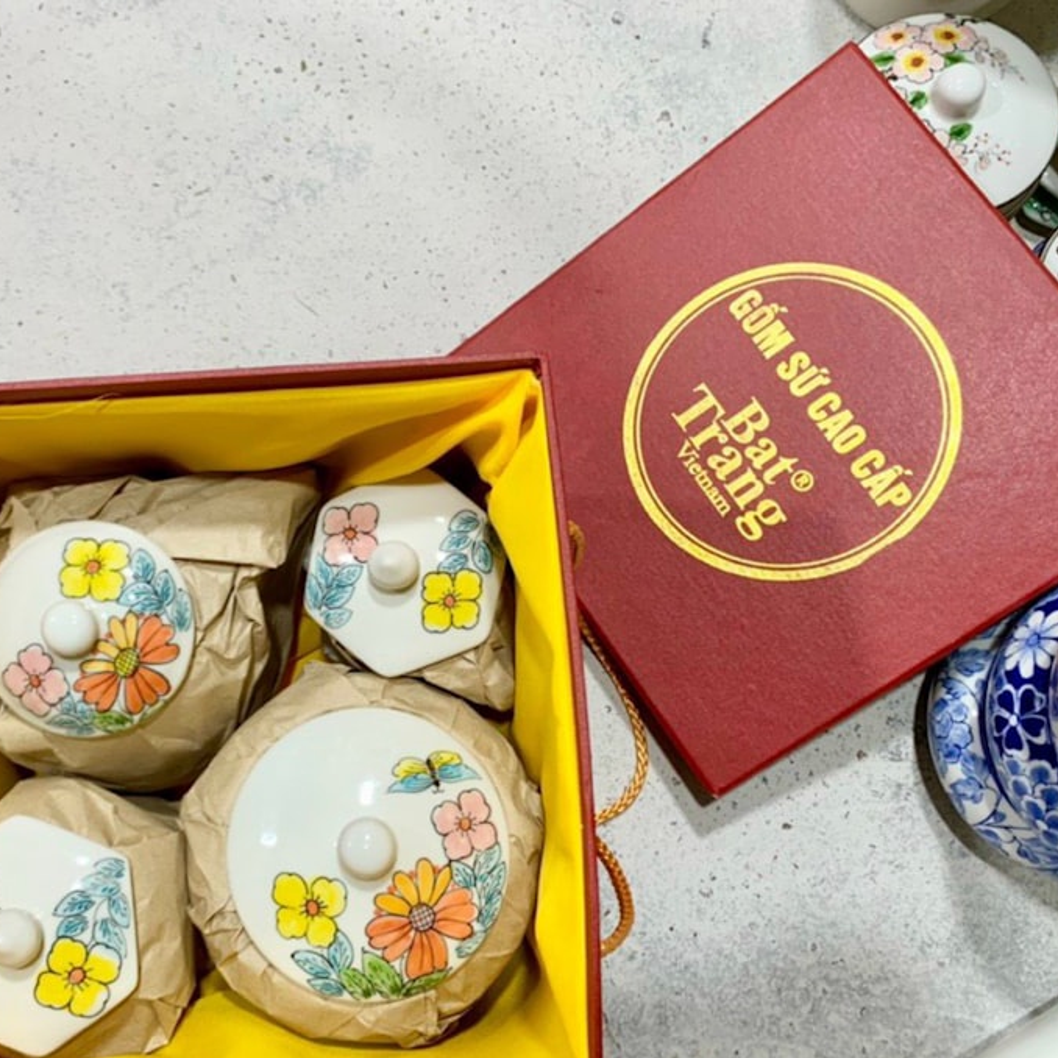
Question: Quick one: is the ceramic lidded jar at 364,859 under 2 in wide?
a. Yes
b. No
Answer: b. No

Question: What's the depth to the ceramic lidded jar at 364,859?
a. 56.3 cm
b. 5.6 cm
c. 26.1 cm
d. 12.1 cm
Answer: a. 56.3 cm

